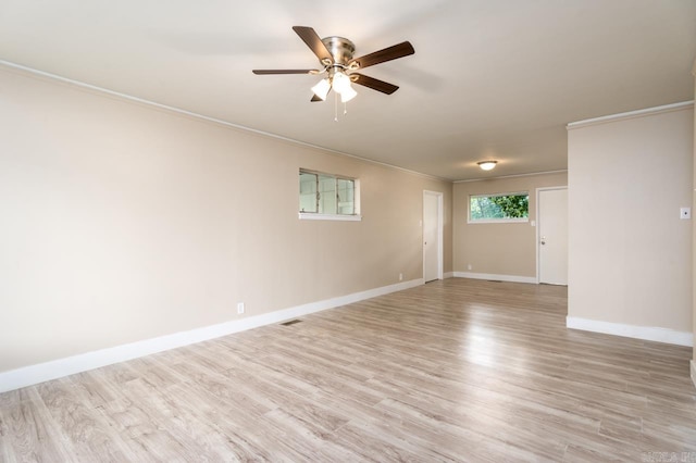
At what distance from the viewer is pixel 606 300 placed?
12.5 ft

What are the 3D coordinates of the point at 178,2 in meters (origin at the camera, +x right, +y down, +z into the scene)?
(-0.93, -1.26, 1.88)

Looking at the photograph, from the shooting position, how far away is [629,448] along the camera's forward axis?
182 cm

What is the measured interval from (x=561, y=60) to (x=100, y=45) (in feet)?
10.6

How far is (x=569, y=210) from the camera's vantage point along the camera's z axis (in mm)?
4074

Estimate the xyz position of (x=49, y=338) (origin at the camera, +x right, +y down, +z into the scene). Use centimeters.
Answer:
(-238, 85, 274)

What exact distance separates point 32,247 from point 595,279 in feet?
17.7

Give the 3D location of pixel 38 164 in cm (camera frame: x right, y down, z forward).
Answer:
(-242, -52, 269)

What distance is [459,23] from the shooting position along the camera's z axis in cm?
207

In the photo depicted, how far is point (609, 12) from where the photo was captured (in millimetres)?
1962

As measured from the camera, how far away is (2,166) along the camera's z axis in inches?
99.7

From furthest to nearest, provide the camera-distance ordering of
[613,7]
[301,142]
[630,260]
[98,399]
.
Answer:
[301,142]
[630,260]
[98,399]
[613,7]

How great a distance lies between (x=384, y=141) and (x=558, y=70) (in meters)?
2.39

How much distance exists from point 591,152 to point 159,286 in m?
4.86

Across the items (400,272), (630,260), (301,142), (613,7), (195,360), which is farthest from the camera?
(400,272)

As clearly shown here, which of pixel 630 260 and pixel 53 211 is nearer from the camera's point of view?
pixel 53 211

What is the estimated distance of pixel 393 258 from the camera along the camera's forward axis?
6.57 meters

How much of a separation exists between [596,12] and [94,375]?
4.34 metres

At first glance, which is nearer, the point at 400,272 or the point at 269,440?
the point at 269,440

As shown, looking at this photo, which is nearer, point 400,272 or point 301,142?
point 301,142

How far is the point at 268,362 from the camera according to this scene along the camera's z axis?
10.1ft

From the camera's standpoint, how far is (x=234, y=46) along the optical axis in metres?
2.32

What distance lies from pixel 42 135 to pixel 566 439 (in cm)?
417
